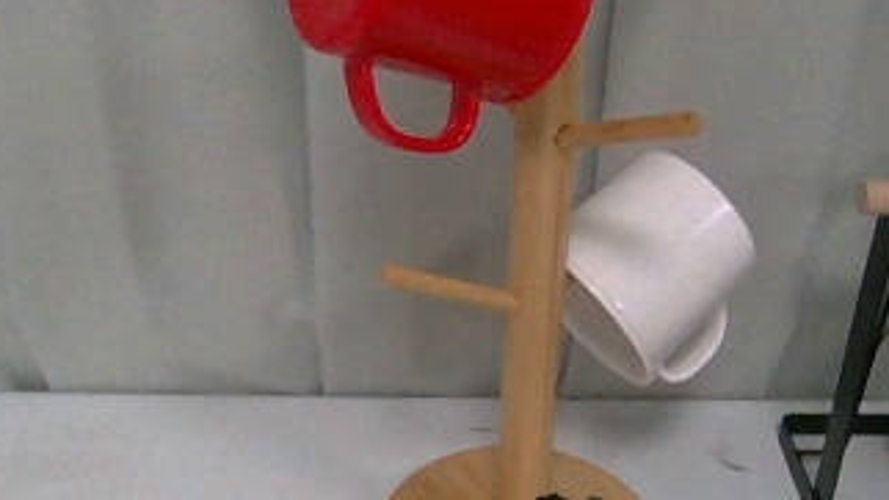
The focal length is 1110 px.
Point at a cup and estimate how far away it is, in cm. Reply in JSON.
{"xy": [658, 241], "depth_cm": 40.7}
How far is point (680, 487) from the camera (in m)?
0.522
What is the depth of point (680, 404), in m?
0.575
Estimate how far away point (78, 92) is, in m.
0.445
